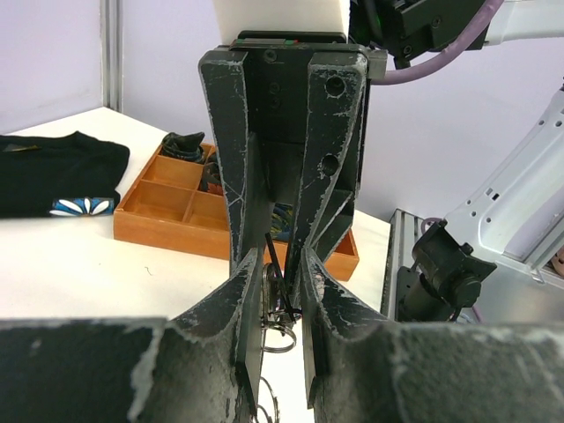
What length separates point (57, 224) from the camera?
46.2 cm

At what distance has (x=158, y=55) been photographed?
0.754 m

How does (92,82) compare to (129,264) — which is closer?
(129,264)

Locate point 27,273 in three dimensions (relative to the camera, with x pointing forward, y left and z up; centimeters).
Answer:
(39.0, 29.8, -7.2)

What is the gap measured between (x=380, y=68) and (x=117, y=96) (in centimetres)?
84.3

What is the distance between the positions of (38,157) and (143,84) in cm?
34.5

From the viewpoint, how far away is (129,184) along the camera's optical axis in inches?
22.61

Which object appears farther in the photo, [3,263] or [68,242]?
[68,242]

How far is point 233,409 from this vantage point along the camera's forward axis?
0.063m

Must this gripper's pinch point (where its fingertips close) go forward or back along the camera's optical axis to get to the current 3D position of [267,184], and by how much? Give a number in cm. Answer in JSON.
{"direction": "forward", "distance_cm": 3.6}

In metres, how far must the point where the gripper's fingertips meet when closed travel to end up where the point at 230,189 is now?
0.040

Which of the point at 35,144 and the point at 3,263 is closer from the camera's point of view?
the point at 3,263

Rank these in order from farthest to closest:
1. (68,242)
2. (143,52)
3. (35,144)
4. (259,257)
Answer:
1. (143,52)
2. (35,144)
3. (68,242)
4. (259,257)

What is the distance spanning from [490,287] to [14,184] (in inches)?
30.40

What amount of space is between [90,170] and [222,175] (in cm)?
45.9

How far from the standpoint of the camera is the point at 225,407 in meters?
0.058

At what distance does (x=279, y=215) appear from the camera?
53.0 cm

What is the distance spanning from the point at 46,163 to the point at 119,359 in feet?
2.012

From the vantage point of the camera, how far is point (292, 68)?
146 millimetres

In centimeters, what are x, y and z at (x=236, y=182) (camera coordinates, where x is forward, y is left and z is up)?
(16.0, 2.4, 1.3)

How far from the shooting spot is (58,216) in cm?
47.4

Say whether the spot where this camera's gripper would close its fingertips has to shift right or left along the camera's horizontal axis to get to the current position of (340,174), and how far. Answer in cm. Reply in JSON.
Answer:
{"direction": "right", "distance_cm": 3.0}

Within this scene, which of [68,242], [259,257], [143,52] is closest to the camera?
[259,257]

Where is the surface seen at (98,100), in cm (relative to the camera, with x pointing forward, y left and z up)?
(79.8, 44.3, 25.8)

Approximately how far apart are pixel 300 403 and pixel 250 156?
0.299 metres

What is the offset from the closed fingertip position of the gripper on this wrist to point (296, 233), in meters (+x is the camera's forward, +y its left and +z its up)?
(0.006, -0.006, 0.009)

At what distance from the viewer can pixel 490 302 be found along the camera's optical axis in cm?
57.7
